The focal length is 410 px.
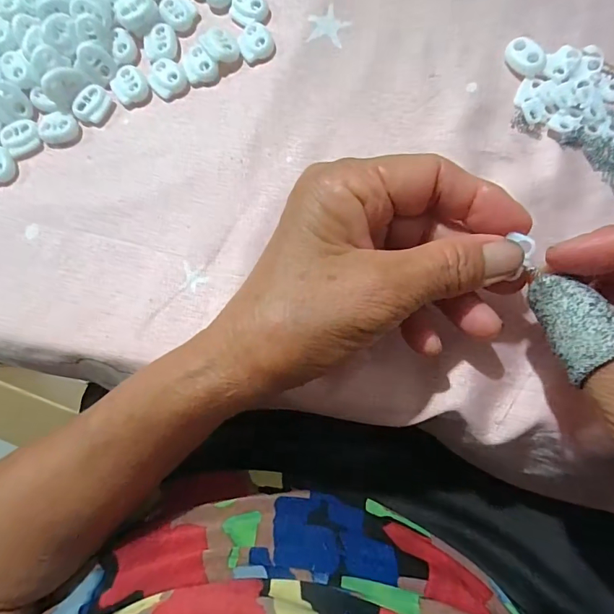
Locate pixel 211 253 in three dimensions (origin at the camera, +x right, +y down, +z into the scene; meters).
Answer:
(-0.051, -0.028, 0.217)

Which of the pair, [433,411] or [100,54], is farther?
[100,54]

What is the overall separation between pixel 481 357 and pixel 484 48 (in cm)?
16.7

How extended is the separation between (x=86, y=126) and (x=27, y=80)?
0.041m

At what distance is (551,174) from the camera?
0.206 meters

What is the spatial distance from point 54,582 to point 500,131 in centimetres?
32.1

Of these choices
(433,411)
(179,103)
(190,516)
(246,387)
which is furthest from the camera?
(179,103)

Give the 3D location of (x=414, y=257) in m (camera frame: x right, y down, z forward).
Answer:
(0.039, -0.018, 0.147)

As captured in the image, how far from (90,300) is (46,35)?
0.486 ft

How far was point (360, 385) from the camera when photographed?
0.201 m

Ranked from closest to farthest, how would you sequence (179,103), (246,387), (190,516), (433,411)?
(246,387) < (433,411) < (190,516) < (179,103)

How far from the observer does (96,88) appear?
0.233 metres

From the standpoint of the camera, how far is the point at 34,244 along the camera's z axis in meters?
0.226

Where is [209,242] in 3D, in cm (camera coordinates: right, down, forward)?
(-5.2, -3.4, 21.8)

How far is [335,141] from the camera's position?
220 millimetres

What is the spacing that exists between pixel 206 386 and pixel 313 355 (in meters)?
0.042

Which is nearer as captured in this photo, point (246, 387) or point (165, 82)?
point (246, 387)

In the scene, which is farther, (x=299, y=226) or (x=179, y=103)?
(x=179, y=103)

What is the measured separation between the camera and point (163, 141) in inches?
9.08

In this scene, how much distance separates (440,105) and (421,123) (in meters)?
0.014

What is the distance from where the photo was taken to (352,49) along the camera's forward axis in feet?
0.744

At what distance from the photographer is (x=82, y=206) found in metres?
0.226

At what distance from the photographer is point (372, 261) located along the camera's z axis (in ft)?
0.467
